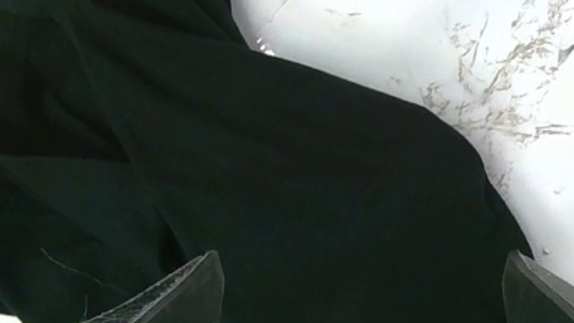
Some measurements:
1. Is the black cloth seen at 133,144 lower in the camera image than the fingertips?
No.
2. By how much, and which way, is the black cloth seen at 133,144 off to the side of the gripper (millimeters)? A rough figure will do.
My estimate is 99 millimeters to the left.
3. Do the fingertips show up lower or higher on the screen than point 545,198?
The fingertips are lower in the image.
